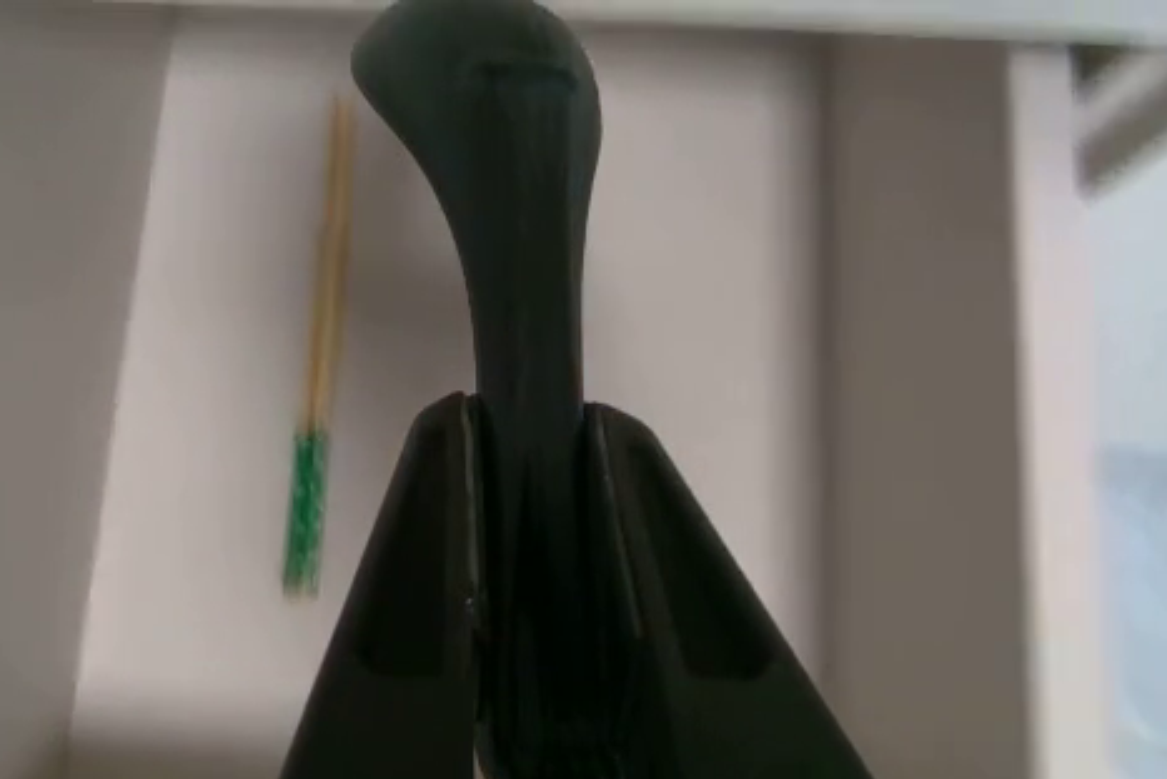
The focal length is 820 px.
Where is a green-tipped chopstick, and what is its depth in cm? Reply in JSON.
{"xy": [309, 479], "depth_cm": 37.0}
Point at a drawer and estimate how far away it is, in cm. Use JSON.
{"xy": [48, 665], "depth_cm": 32.9}
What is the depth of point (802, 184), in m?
0.37
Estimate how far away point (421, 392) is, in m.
0.37
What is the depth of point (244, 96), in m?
0.40
